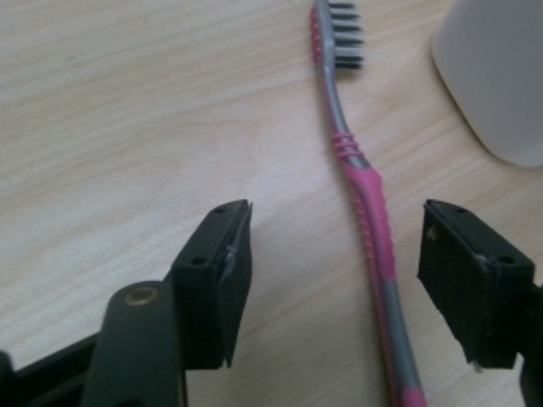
If you stretched a string from the spot at pixel (x=21, y=356) straight to the toothbrush seen at (x=361, y=196), how long would it be?

114 millimetres

Depth reading at the toothbrush seen at (x=361, y=196)?

122 millimetres

quick q: the spot at pixel (x=472, y=120) under 60 millimetres from the cam?

no

From the camera's point of view, is the spot at pixel (x=43, y=194) more than 76 millimetres away?

yes

Tell me which of the spot at pixel (x=189, y=317) and the spot at pixel (x=319, y=203) sits nearer to the lens.

the spot at pixel (x=189, y=317)

Could you estimate how far the spot at pixel (x=297, y=286) is from the camera?

123 millimetres

The spot at pixel (x=21, y=356) — depth?

114 millimetres

